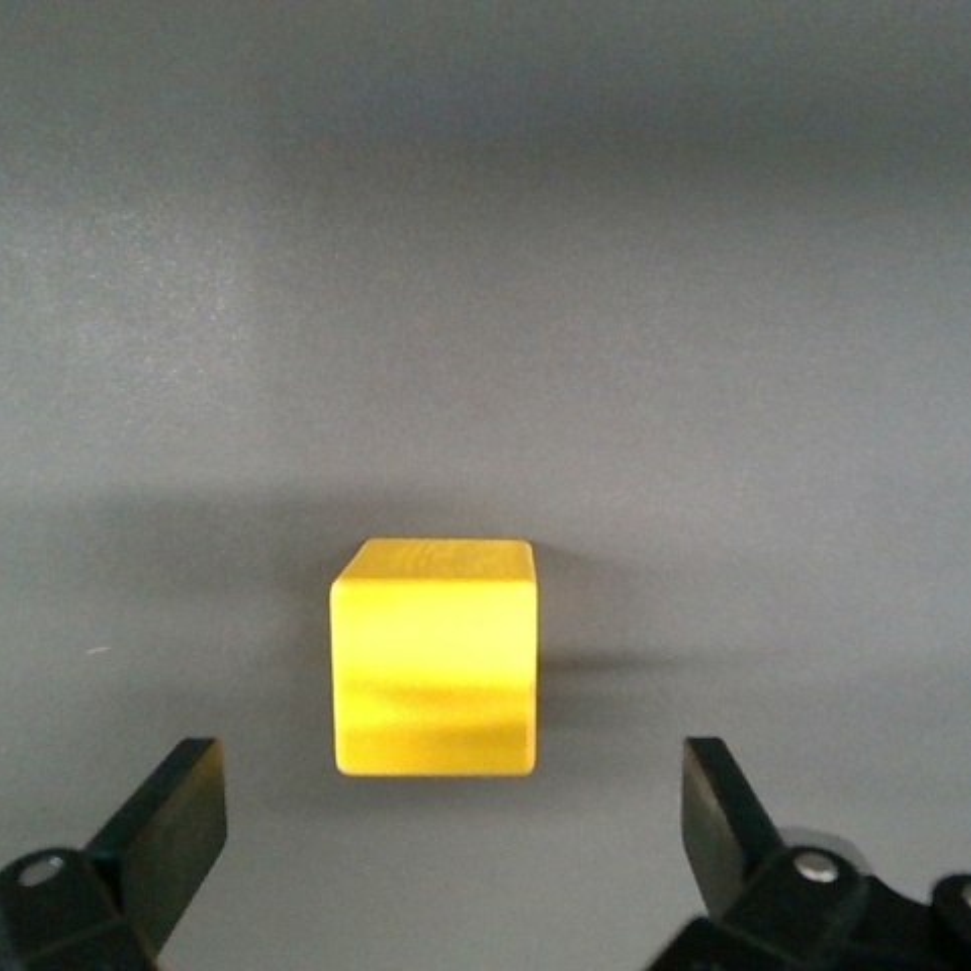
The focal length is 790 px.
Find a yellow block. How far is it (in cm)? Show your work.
Location: (433, 656)
Edges: (330, 657), (539, 657)
Apparent size = 539 − 330 = 209 px
Physical size ≈ 4.8 cm
Distance = focal length × physical size / apparent size = 790 × 4.8 / 209 = 18.1 cm
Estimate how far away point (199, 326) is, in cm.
22.5
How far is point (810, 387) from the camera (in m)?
0.226
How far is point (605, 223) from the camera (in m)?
0.220
